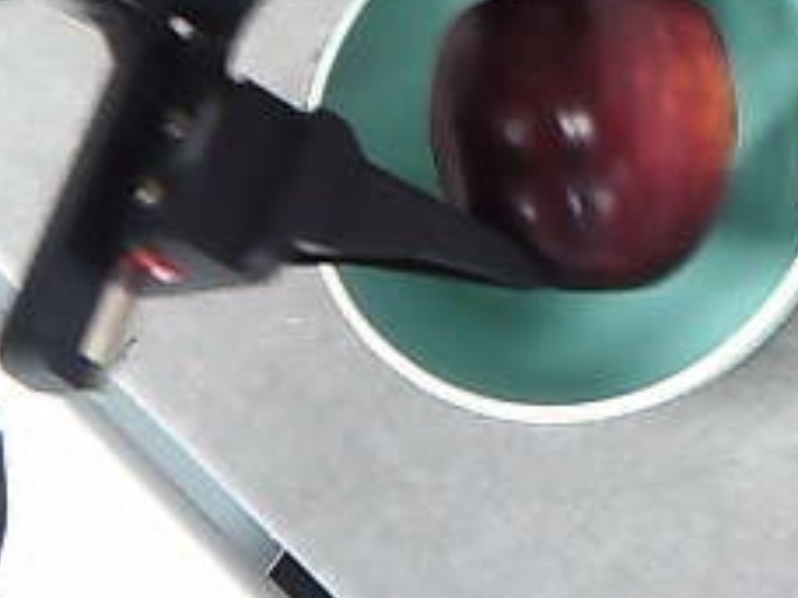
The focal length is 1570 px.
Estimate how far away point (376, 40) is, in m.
0.34
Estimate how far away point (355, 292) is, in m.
0.32
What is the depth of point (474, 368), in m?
0.32
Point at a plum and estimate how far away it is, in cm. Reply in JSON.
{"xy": [586, 131], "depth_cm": 28.0}
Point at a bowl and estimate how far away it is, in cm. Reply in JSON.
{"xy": [771, 26], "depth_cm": 33.3}
